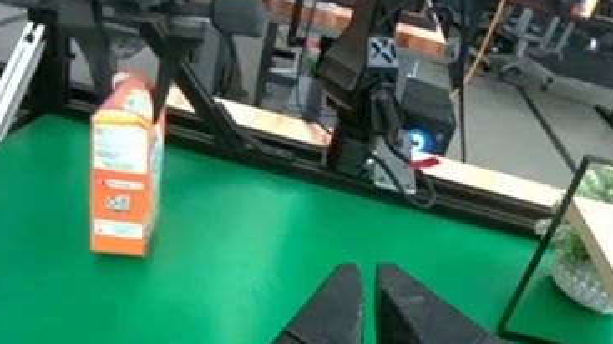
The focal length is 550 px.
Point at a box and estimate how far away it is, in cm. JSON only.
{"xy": [126, 127], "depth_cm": 39.2}
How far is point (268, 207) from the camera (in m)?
0.577
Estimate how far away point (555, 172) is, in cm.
312.3
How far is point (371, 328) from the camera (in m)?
0.460
